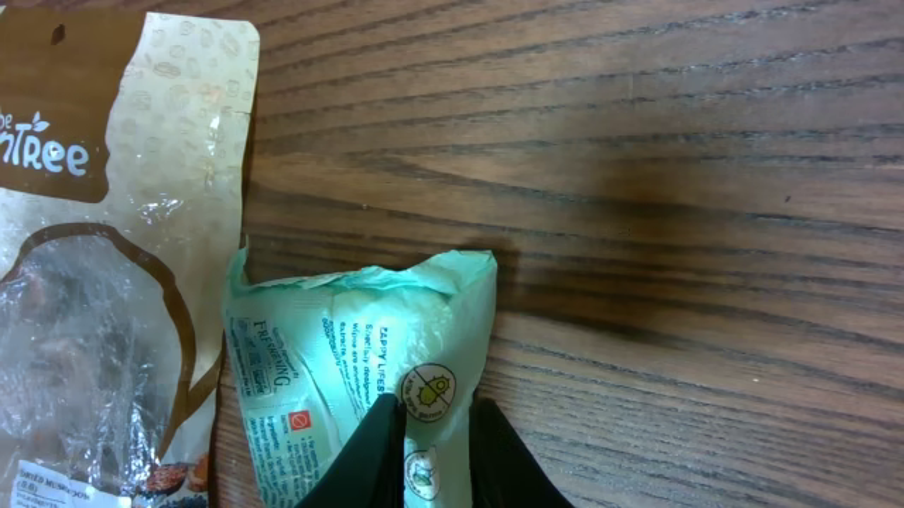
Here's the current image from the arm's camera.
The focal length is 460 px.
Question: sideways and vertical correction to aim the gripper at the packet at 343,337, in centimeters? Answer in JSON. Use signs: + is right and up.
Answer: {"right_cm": -2.5, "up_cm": 0.6}

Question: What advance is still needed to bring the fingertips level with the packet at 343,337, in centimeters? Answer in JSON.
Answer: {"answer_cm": 2.1}

